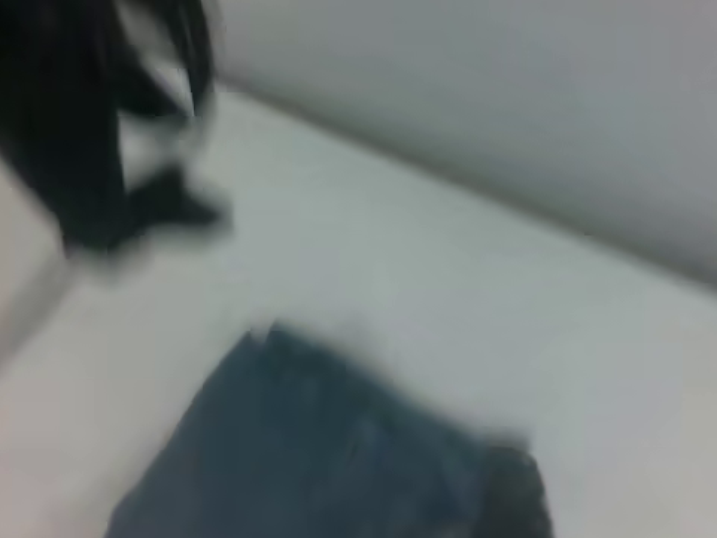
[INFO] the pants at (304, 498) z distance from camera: 26 inches
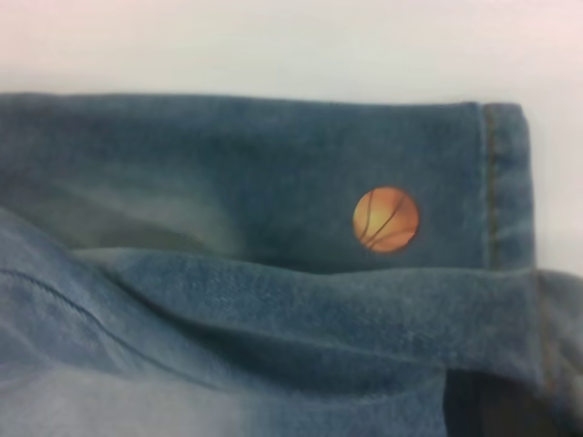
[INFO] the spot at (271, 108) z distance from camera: 11 inches
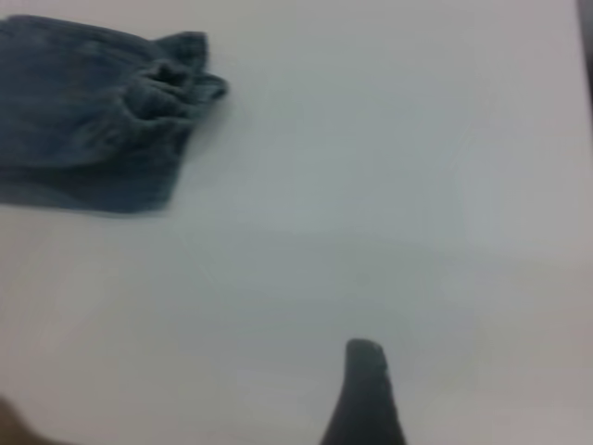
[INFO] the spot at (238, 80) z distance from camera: 23 inches
